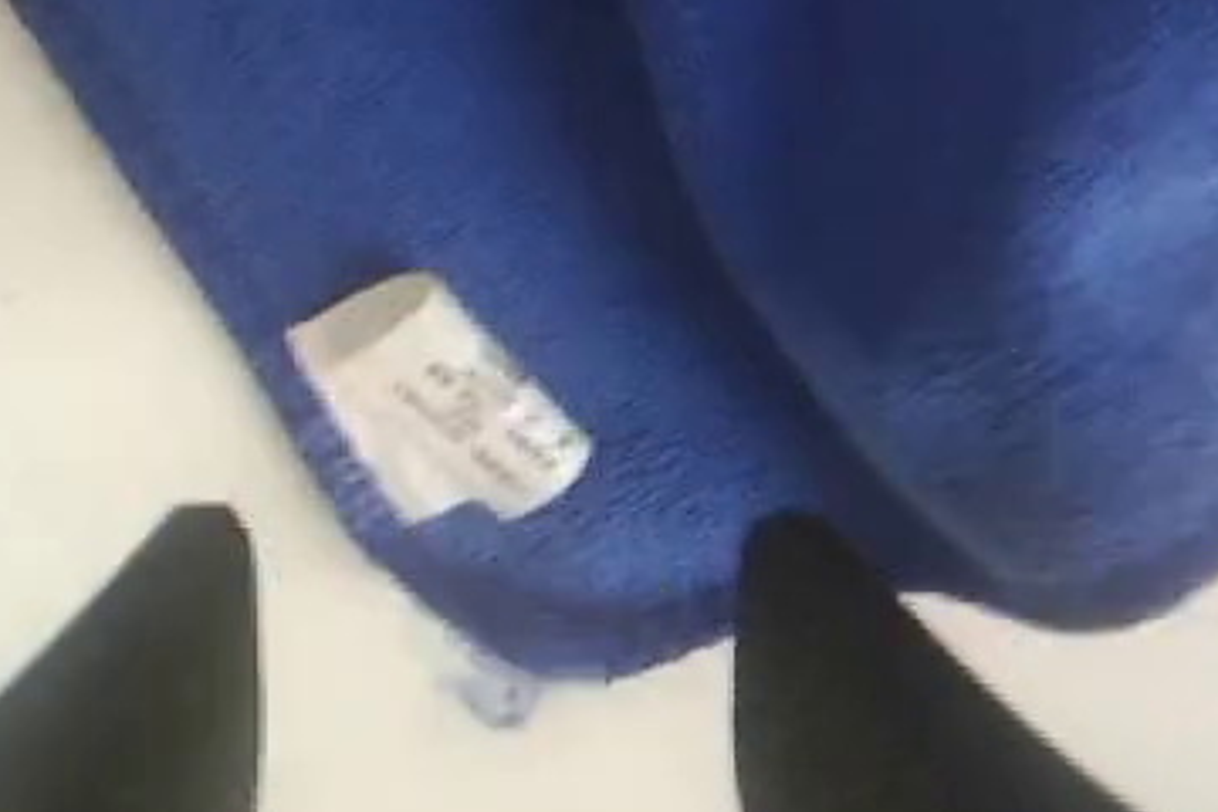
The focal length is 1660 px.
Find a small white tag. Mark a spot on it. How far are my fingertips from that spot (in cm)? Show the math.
Where the fingertips would meet: at (485, 643), depth ≈ 12.0 cm
Small white tag: at (438, 414), depth ≈ 16.4 cm
Ahead = object depth - fingertip depth = 16.4 - 12.0 = 4.4 cm
Right of the fingertips ≈ -0.5 cm
Down from the fingertips ≈ -1.1 cm
Total distance = √(ahead² + right² + down²) = √(4.4² + (-0.5)² + (-1.1)²) = 4.6 cm
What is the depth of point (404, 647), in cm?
18.9
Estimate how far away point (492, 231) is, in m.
0.160
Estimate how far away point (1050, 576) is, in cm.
14.5
